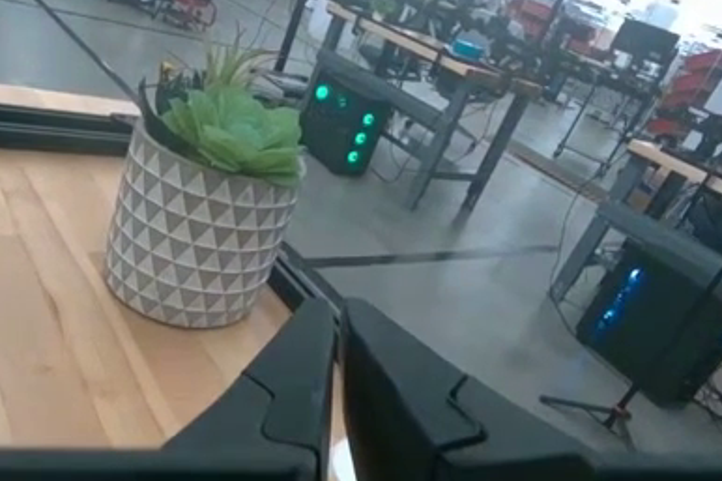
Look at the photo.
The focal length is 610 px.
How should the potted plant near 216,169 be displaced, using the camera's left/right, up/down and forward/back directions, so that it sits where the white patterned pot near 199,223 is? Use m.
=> left by 0.012, down by 0.036, forward by 0.010
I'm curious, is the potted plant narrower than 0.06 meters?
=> No.
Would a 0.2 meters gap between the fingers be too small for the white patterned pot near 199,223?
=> No.
